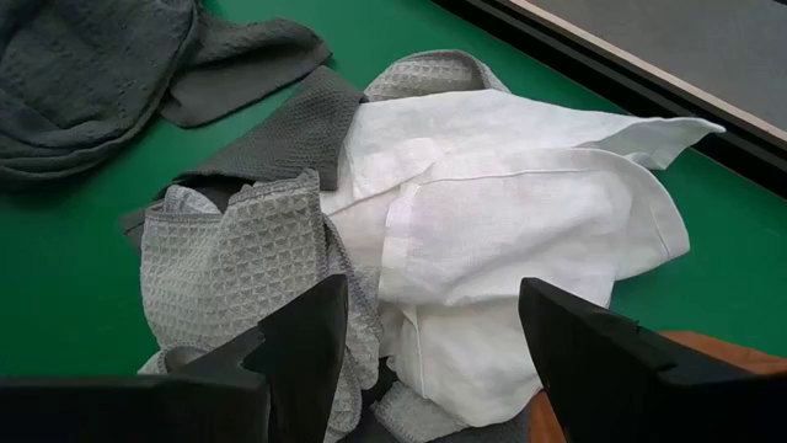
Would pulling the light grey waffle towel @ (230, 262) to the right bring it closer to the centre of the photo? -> yes
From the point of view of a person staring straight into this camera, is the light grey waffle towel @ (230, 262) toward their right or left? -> right
